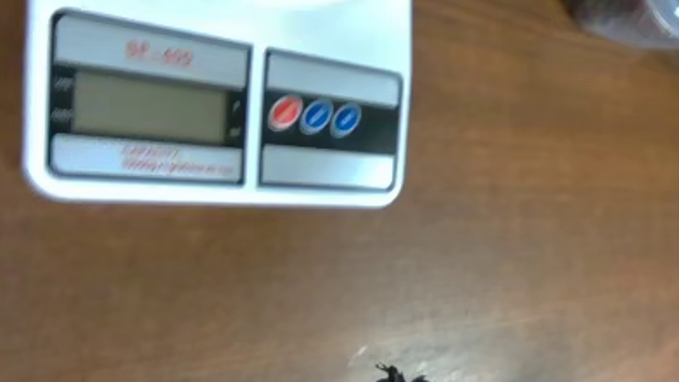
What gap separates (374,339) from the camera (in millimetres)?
276

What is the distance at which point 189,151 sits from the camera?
0.730 ft

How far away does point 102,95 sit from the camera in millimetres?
208

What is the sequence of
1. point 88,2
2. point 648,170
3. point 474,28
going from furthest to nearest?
1. point 648,170
2. point 474,28
3. point 88,2

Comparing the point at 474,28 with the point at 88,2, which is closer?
the point at 88,2

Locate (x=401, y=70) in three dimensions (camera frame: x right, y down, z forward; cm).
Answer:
(3.0, -5.7, 26.8)

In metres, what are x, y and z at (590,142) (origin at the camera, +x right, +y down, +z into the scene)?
(0.173, -0.034, 0.371)

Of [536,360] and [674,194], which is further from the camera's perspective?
[674,194]

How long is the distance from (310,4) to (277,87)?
0.04m

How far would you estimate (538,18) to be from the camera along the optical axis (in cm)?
35.1

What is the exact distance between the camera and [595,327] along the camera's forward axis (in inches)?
14.24

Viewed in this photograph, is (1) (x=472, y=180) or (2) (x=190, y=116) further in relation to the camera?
(1) (x=472, y=180)

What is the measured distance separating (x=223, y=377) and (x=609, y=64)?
330mm

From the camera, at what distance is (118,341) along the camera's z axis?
222 mm

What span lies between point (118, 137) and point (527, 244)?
235 mm

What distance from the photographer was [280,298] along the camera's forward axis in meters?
0.25

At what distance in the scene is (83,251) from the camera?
0.717ft

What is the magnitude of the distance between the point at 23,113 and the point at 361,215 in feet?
0.47

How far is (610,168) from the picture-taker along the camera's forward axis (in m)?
0.38

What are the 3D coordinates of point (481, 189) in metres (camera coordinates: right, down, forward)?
(0.082, -0.001, 0.317)

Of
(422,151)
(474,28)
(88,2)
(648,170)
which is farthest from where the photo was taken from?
(648,170)

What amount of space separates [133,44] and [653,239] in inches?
14.91

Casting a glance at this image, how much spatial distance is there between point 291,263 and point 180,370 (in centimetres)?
6.3
